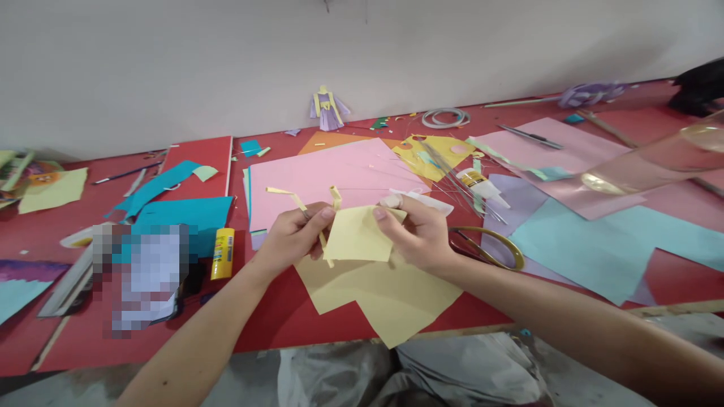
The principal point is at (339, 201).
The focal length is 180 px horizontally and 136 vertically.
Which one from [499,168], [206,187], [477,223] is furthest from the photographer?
[206,187]

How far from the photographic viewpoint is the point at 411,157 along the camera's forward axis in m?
0.364

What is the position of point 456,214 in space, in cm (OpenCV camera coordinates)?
(18.8, 2.8, 28.6)

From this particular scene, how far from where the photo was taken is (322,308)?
0.228m

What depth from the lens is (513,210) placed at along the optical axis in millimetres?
279

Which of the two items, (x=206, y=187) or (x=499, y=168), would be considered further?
(x=206, y=187)

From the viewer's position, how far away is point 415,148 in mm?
378

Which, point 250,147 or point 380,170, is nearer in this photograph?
point 380,170

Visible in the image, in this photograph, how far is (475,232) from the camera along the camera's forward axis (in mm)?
264

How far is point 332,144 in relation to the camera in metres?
0.413

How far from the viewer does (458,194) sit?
12.02 inches

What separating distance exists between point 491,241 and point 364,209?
0.724 feet

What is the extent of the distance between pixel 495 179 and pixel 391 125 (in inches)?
10.74

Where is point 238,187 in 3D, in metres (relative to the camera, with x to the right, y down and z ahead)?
(-0.212, -0.041, 0.370)

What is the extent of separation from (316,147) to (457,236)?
0.359 m

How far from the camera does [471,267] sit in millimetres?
187

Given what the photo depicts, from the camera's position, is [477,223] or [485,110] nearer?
[477,223]

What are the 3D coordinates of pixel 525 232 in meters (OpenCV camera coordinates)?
(0.270, 0.059, 0.259)

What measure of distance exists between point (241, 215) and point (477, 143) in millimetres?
503

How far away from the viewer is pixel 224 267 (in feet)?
0.858

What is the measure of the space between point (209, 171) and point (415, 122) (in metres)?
0.502

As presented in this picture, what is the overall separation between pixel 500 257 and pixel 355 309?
0.712 ft

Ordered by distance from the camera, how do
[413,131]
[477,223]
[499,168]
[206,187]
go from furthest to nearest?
1. [413,131]
2. [206,187]
3. [499,168]
4. [477,223]
